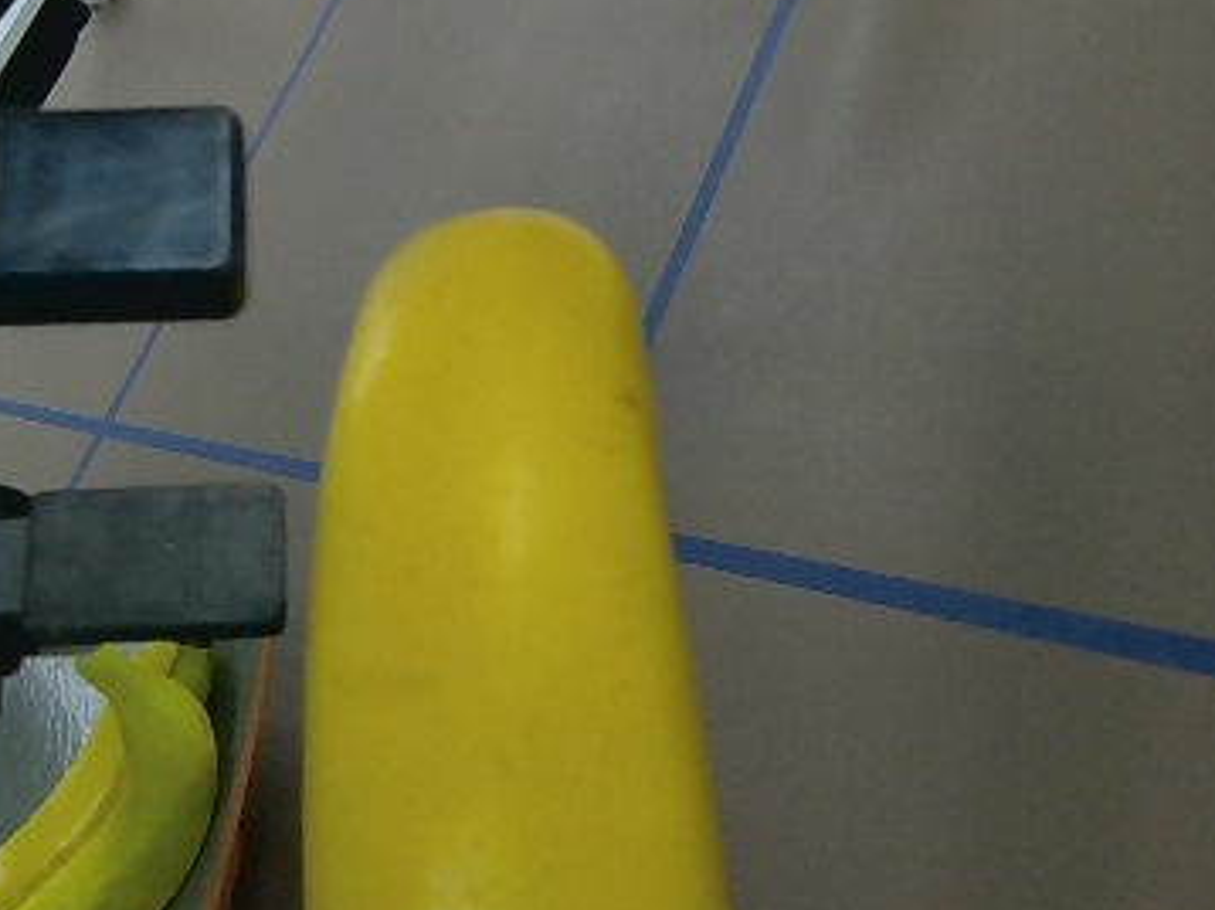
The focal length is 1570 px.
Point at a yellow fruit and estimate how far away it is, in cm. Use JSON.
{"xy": [514, 823], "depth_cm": 13.0}
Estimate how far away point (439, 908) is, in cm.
12.9
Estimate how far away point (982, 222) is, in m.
0.543
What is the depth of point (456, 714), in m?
0.135
